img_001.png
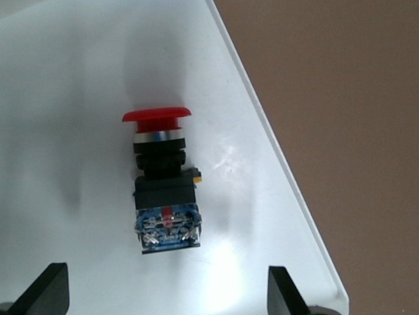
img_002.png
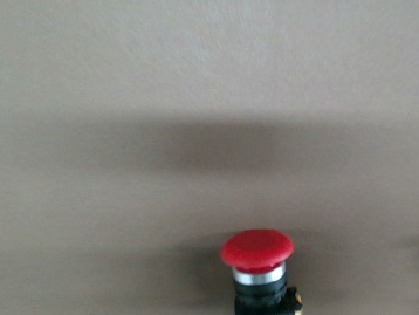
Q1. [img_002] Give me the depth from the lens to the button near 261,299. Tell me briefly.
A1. Close to 23.6 cm.

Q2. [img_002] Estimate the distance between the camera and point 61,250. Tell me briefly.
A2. 26.7 cm or so.

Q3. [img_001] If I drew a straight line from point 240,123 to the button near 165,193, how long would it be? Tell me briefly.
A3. Straight line: 6.9 cm.

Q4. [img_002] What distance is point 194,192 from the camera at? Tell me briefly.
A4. About 25.7 cm from the camera.

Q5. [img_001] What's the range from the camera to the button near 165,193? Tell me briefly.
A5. 19.5 cm from the camera.

